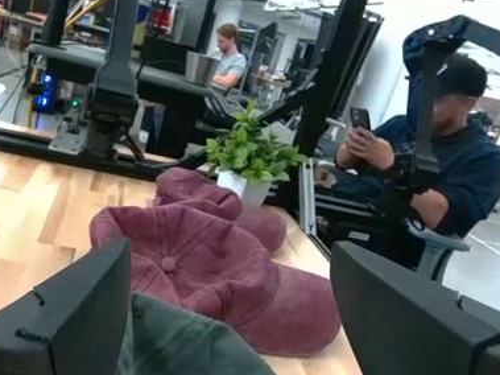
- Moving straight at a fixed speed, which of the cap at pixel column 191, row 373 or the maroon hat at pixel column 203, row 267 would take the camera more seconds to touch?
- the maroon hat
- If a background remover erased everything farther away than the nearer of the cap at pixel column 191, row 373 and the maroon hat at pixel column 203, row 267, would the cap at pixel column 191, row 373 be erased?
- no
